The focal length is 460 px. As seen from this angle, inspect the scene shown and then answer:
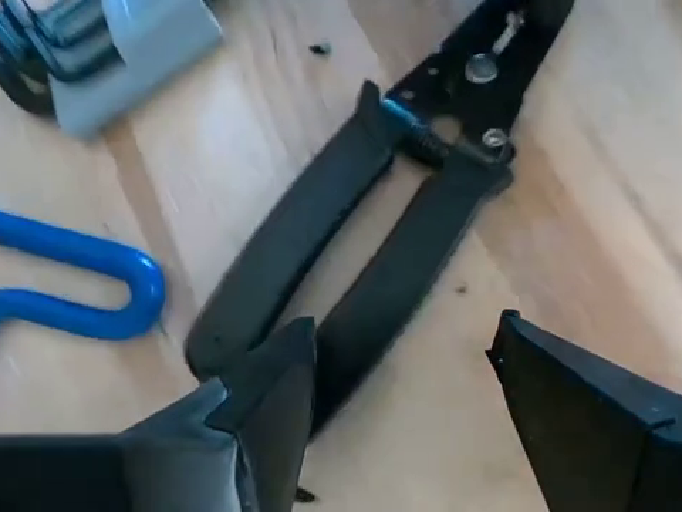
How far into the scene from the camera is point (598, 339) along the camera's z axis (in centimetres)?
12.4

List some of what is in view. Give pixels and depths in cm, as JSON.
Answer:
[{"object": "blue hex key", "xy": [37, 306], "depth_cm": 13.6}]

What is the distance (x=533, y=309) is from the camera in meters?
0.13

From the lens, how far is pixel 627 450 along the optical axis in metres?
0.06

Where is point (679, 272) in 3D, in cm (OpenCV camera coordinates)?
(9.7, 0.5, 12.5)

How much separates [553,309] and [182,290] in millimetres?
107

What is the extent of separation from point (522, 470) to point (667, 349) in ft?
0.17

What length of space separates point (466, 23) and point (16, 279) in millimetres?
157

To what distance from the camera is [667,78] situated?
5.32 inches

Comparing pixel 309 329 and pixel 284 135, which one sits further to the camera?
pixel 284 135

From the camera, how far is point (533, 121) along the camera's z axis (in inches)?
5.37

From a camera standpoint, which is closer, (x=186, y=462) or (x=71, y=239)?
(x=186, y=462)

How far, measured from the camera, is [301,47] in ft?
0.48

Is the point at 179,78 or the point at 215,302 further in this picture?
the point at 179,78

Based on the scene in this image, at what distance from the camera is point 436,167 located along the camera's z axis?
0.13 m

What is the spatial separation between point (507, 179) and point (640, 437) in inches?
3.47

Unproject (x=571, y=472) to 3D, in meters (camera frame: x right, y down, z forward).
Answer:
(0.038, 0.035, 0.072)

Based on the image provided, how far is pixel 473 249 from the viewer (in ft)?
0.43
